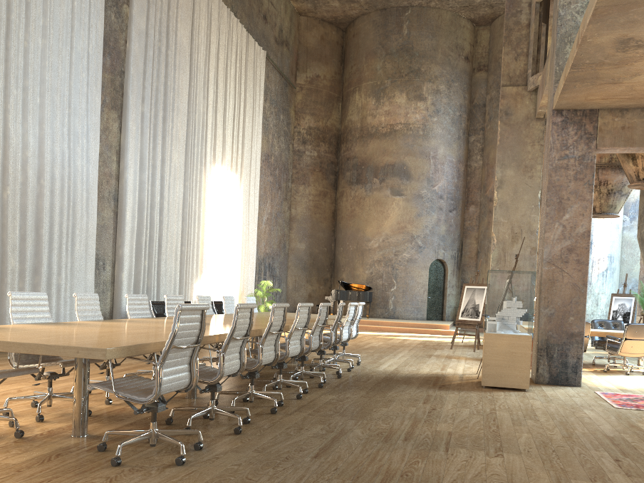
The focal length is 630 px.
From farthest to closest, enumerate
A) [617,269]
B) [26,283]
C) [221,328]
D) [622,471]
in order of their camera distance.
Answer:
[617,269] → [26,283] → [221,328] → [622,471]

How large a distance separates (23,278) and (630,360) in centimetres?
1222

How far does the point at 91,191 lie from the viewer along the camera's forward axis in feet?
38.1

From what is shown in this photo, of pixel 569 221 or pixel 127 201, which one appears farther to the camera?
pixel 127 201

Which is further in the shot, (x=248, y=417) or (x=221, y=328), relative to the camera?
(x=221, y=328)

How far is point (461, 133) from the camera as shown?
78.7 feet

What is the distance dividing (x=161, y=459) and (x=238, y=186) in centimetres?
1506

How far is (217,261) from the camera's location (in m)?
17.2

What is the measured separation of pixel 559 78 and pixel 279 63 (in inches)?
586

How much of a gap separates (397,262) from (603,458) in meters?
18.3

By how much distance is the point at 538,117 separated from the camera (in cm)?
1572

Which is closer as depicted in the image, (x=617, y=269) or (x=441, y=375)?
(x=441, y=375)

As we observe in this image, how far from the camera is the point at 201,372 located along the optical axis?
4942 mm

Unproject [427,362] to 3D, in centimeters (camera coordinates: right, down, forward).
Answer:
(187, 214, 1087)

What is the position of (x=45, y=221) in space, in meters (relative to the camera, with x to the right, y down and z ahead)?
(-4.53, -0.31, 10.42)

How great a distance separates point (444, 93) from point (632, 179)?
1141cm

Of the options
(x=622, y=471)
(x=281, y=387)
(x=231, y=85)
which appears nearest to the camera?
(x=622, y=471)

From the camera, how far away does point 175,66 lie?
1480 cm

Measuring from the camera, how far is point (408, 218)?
75.1ft

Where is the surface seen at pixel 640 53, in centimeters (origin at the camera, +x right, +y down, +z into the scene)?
(340, -199, 694)

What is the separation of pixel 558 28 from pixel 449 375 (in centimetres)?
512

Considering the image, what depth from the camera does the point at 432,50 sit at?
2345 cm

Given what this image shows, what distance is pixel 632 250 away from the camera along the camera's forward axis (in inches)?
895
